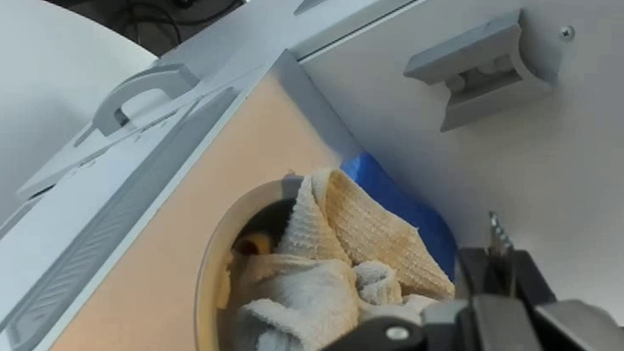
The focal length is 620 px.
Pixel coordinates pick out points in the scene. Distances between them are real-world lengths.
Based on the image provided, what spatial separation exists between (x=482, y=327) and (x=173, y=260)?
200 millimetres

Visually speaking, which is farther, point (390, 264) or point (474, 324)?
point (390, 264)

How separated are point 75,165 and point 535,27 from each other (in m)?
0.413

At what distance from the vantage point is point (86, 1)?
68.67 inches

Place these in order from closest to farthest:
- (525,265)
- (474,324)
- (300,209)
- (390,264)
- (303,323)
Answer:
(474,324) < (525,265) < (303,323) < (300,209) < (390,264)

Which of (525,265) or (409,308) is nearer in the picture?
(525,265)

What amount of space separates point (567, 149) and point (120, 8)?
1.707 m

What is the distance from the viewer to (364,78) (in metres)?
0.383

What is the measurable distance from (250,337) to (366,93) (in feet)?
0.542

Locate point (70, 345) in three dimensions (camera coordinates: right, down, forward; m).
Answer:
(-0.091, 0.065, 0.247)

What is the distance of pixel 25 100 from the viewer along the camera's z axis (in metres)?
0.744

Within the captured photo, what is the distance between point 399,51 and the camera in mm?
360

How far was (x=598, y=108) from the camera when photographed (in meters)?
0.333

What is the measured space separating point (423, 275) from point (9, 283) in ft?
0.783

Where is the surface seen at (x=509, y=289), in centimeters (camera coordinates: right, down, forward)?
(4.8, 2.8, 14.5)

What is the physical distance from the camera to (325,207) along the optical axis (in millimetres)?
357

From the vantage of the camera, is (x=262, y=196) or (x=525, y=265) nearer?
(x=525, y=265)

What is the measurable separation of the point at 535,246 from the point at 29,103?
1.930 feet

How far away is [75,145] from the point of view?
0.641 metres

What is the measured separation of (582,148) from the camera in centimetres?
35.3

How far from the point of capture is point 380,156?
16.48 inches

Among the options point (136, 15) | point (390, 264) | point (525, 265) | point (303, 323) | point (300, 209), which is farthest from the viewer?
point (136, 15)

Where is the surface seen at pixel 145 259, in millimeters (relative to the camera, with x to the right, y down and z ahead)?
(-72, 37, 279)
